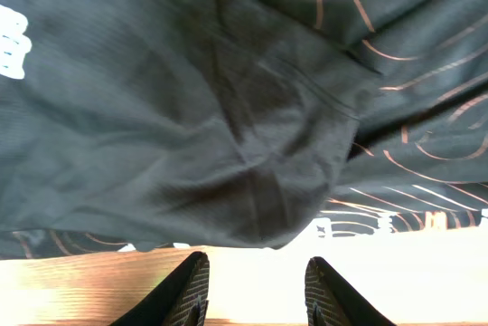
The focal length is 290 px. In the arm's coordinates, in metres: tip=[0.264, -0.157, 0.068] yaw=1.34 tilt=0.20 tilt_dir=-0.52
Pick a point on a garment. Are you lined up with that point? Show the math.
Garment: at (199, 114)
Where the gripper would land: (266, 146)
Offset right in the image ≈ -0.033 m
Offset up in the image ≈ 0.017 m
Image right, in the arm's axes = (cos(yaw), sin(yaw)) = (cos(1.34), sin(1.34)) = (0.229, 0.973)
Image up, in the arm's axes = (-sin(yaw), cos(yaw)) = (-0.973, 0.229)
Move = offset right × image right + offset up × image up = -0.033 × (0.229, 0.973) + 0.017 × (-0.973, 0.229) = (-0.024, -0.028) m
Goal = tip + move = (0.264, -0.157) + (-0.024, -0.028) = (0.240, -0.185) m
Length of the move = √((-0.024)² + (-0.028)²) = 0.037 m
Lined up (within 0.02 m)? 0.037 ≥ 0.02, so no
